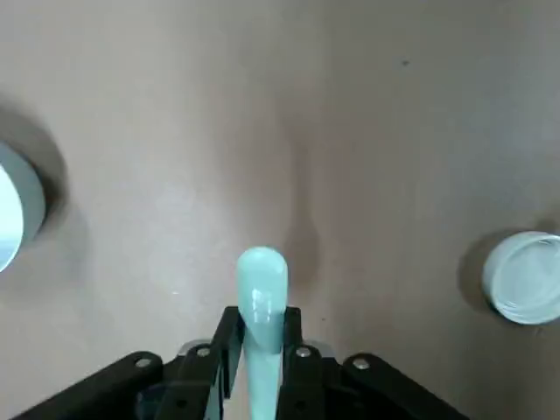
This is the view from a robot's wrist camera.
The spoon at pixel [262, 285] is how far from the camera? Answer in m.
0.134 meters.

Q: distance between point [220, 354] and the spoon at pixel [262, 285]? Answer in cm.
3.1 centimeters.

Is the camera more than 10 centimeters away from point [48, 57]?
Yep.

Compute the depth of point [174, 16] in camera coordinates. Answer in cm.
24.3 centimeters.

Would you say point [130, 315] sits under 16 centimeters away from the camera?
Nope.

